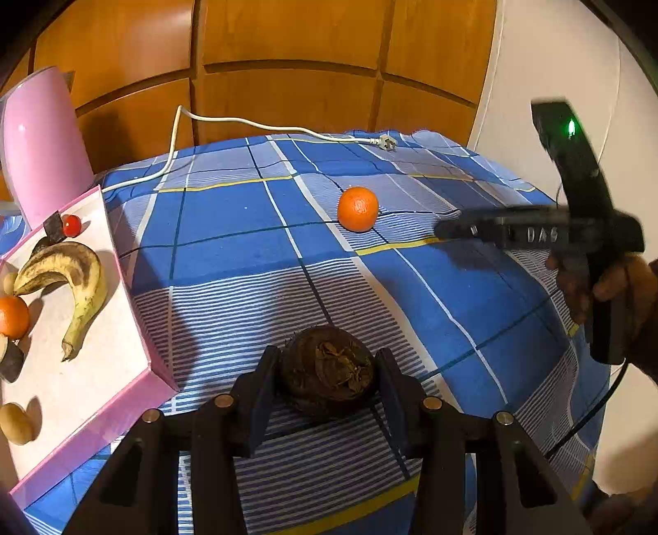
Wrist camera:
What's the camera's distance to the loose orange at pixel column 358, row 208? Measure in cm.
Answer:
approx. 19.4 cm
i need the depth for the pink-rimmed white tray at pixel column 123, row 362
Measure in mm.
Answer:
approx. 101 mm
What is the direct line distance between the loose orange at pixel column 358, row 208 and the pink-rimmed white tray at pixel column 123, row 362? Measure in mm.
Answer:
approx. 196 mm
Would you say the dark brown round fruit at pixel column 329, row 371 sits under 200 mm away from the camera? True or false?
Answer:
true
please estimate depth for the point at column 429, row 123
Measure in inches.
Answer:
approx. 21.3 in
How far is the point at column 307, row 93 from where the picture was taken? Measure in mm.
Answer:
approx. 398 mm
